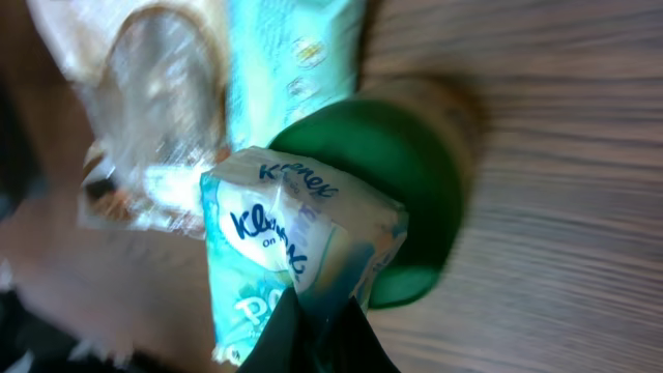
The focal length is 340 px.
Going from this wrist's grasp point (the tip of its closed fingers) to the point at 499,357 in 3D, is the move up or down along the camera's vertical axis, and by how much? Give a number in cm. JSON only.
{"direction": "down", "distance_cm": 6.6}

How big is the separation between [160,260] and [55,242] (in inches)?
9.49

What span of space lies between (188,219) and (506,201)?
205 mm

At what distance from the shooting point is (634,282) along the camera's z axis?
0.479 feet

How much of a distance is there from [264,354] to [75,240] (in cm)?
49.1

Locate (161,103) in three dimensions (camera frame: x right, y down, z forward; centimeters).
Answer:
(-10.6, -5.2, 21.1)

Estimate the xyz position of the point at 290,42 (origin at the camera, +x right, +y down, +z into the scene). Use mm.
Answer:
(-15, -58, 136)

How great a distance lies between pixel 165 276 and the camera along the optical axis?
1.147ft

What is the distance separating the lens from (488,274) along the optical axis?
0.18 metres

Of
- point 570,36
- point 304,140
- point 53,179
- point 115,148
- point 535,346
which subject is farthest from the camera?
point 53,179

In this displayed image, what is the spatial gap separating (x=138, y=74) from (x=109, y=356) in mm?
549

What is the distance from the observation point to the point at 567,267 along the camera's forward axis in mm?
157

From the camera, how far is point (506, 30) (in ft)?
0.44

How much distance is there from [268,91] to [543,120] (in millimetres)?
122

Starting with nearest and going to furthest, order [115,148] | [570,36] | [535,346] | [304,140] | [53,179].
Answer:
[304,140], [570,36], [535,346], [115,148], [53,179]

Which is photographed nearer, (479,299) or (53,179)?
(479,299)

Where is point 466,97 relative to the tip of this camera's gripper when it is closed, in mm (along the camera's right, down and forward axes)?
(62, -74, 55)

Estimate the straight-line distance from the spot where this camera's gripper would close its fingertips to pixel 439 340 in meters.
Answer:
0.15

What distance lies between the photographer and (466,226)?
0.17 metres

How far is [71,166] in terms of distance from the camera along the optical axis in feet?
1.16

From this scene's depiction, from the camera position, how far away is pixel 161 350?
0.43 meters

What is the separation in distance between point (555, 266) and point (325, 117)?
0.459ft

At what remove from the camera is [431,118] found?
0.342 feet

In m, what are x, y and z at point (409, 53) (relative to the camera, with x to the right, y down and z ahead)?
(0.037, -0.060, 0.154)

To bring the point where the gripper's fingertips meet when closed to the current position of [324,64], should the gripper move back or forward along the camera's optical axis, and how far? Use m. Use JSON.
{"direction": "forward", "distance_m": 0.043}

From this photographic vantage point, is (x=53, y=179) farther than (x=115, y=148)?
Yes

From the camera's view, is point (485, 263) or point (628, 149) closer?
point (628, 149)
